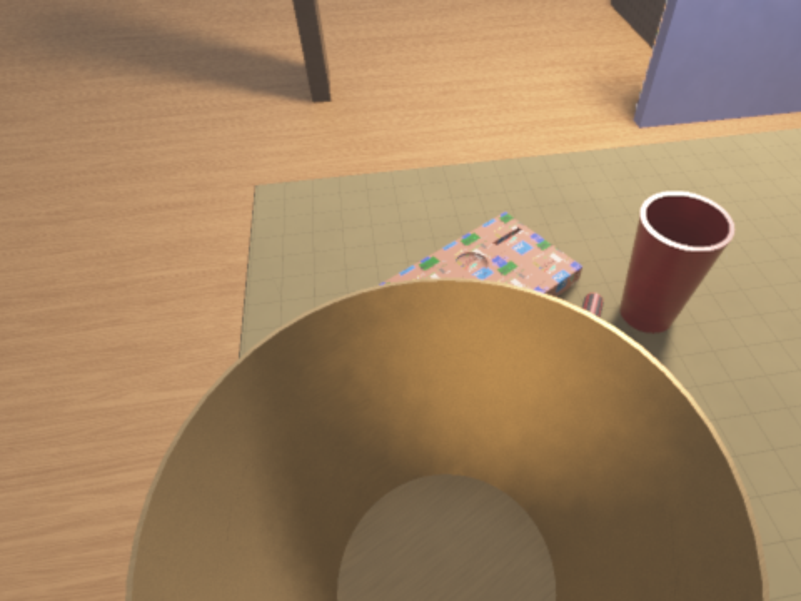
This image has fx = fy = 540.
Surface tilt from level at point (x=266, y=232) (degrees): 0 deg
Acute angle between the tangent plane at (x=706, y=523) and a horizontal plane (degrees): 70 deg
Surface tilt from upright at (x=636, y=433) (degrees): 22 deg
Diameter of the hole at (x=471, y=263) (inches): 1.2 inches
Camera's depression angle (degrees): 49 deg
